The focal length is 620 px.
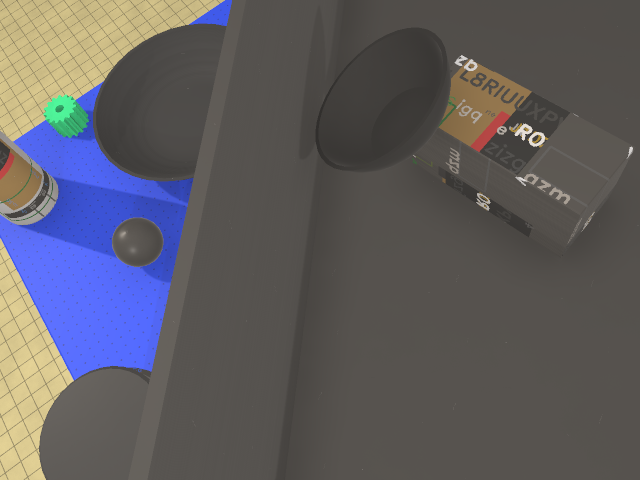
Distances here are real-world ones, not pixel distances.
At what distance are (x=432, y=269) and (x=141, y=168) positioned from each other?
25.9 centimetres

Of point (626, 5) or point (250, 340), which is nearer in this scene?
point (250, 340)

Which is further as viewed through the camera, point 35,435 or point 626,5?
point 35,435

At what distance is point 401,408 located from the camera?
1.407ft

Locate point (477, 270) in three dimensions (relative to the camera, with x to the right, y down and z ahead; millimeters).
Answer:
(116, 23, 460)

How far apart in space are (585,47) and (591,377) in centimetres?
27.9

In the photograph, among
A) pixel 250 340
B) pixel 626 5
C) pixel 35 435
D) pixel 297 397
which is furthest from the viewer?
pixel 35 435

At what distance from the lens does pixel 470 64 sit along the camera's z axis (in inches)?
17.70

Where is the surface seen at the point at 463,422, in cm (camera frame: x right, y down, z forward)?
(9.7, 12.3, 41.8)

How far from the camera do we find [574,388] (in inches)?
16.34

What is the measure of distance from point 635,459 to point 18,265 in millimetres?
493

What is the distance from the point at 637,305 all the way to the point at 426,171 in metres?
0.182

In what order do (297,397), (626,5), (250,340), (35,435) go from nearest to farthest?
(250,340), (297,397), (626,5), (35,435)

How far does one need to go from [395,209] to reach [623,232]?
0.167 metres

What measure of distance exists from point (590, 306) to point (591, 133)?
0.120 meters

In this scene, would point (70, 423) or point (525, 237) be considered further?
point (525, 237)

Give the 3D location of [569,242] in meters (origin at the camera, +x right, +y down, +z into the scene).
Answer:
(0.174, 0.002, 0.435)

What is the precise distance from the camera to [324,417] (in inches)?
17.13

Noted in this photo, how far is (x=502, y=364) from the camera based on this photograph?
429 mm

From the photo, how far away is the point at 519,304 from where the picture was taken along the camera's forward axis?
0.444 m

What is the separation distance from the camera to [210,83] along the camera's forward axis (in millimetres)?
576

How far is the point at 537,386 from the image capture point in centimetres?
42.0

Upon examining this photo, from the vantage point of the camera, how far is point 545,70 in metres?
0.521
